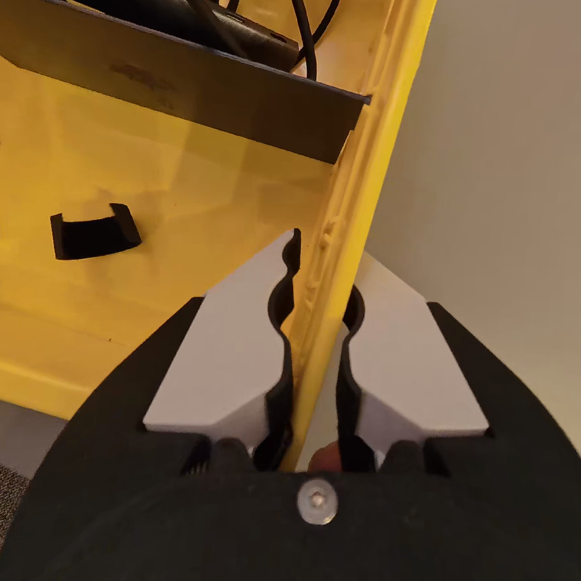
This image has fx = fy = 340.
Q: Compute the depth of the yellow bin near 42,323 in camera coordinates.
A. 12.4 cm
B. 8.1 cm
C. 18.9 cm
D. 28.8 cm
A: C
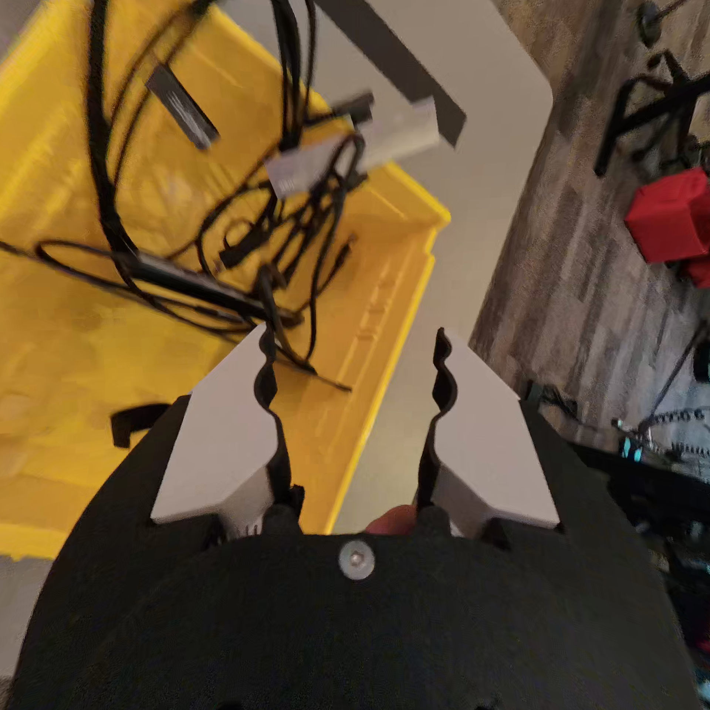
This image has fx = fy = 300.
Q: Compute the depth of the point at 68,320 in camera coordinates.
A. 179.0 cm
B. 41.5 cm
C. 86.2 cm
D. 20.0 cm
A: D
